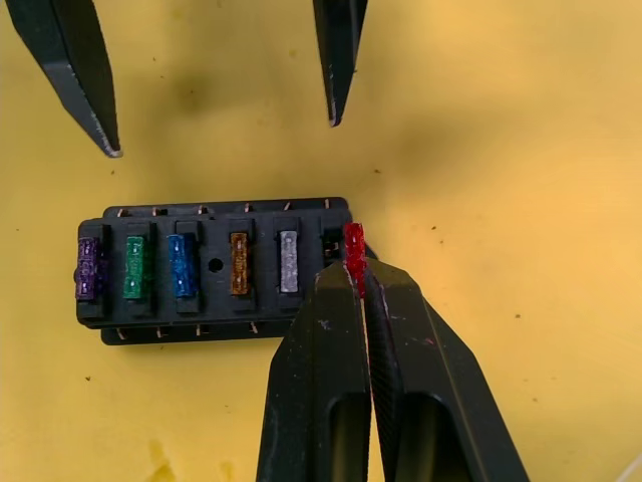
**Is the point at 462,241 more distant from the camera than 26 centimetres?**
no

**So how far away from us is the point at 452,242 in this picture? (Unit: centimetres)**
approximately 15.3 centimetres

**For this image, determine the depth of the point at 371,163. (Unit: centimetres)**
approximately 15.5 centimetres

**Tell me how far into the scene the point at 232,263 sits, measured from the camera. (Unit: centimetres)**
approximately 12.8 centimetres

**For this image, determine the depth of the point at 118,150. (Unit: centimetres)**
approximately 12.9 centimetres

